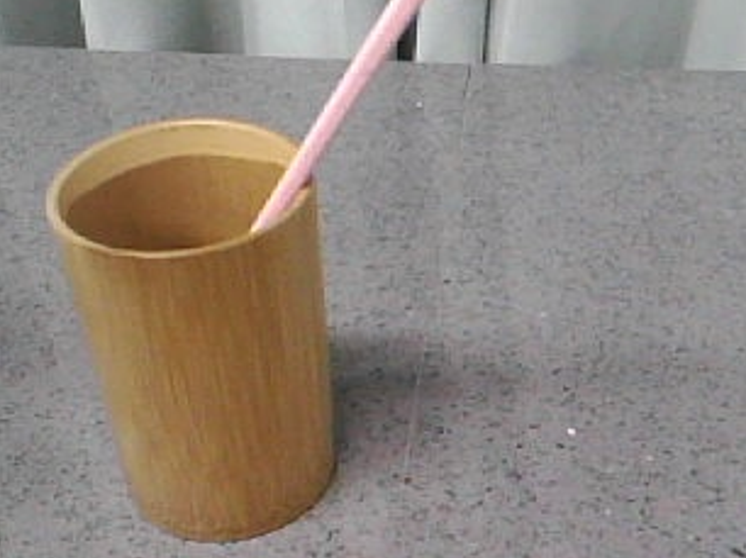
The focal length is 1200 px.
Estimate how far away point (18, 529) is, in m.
0.436
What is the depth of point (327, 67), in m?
0.701
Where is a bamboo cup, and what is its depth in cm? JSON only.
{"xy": [206, 315], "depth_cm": 35.9}
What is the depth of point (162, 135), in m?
0.398
